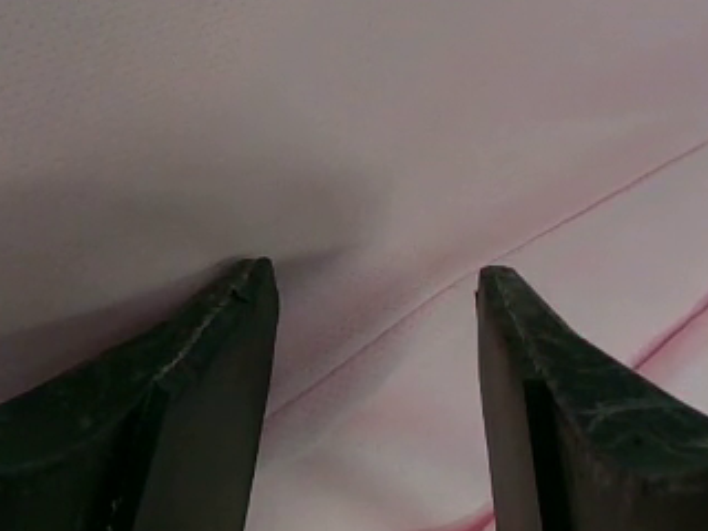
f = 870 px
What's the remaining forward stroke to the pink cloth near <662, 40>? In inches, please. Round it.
3 in along the approach axis.
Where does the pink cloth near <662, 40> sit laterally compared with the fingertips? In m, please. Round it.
Maybe 0.07 m to the right.
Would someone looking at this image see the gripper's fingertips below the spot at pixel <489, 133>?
Yes.
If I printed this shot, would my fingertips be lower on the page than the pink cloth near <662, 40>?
Yes.
